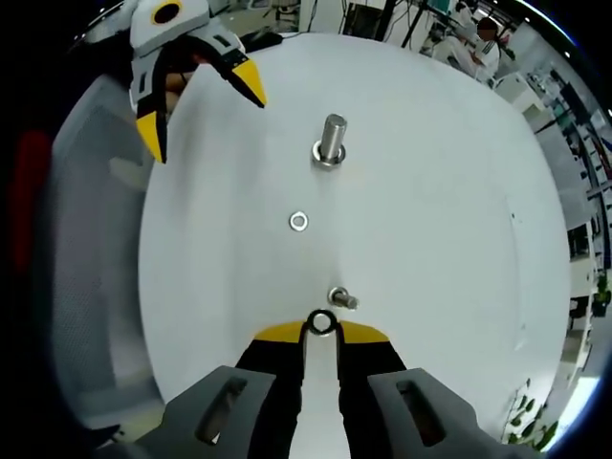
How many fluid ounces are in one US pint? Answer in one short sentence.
One US pint is 16 US fluid ounces.
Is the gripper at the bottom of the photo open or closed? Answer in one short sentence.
It is closed around a small ring.
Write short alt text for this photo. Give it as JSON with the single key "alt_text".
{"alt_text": "A robot gripper with yellow-tipped fingers holds a small ring above a round white surface with metal hardware on it, while a second gripper is visible at the upper left."}
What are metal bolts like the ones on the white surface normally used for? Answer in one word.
Fastening
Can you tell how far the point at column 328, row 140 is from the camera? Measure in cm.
17.6
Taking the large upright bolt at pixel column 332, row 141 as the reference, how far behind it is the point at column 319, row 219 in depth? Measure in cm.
3.1
